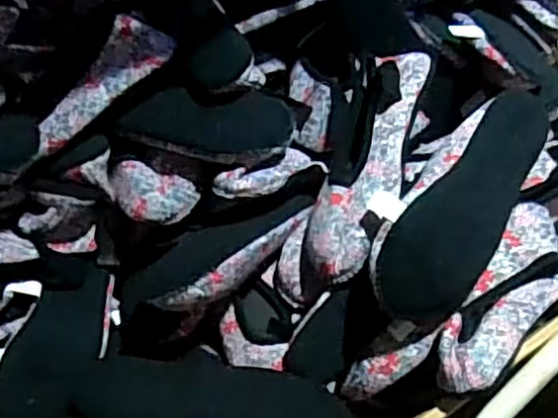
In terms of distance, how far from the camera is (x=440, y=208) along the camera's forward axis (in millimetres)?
607

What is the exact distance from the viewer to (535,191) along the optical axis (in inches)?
27.88

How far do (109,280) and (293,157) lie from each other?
25.3cm

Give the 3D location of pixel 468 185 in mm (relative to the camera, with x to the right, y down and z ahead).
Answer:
(171, -21, 615)

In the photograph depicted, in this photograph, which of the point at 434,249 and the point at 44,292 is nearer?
the point at 434,249

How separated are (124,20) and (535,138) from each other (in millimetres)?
438

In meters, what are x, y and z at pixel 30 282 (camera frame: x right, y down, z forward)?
(-0.263, 0.079, 0.779)

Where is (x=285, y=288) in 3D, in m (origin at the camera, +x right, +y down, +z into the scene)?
(0.008, 0.079, 0.698)

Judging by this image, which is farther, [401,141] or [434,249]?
[401,141]

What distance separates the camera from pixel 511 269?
2.052 feet

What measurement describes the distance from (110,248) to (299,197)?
0.701 feet

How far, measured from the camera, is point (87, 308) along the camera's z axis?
752mm

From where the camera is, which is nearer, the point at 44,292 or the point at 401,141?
the point at 401,141

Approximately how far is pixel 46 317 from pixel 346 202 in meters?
0.339

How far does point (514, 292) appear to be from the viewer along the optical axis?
617mm

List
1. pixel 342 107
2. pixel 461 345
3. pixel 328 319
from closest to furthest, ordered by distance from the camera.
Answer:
pixel 461 345
pixel 328 319
pixel 342 107

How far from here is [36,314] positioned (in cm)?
75.3

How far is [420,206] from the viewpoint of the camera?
606mm

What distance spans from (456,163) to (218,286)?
0.247m

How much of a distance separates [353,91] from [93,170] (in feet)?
0.915

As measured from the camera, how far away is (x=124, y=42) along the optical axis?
75.9 centimetres

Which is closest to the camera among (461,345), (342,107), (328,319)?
(461,345)

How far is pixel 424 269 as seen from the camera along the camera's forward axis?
599 mm
